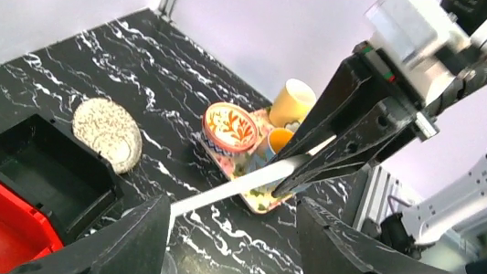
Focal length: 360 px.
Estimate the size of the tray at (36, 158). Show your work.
Actual span: about 17.6 cm
Edges: (5, 130), (100, 215)
Span in pixels = sqrt((100 - 5)^2 + (215 - 130)^2) = 127 px
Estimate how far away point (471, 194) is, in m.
0.532
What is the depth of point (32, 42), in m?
0.672
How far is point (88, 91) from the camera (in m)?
0.689
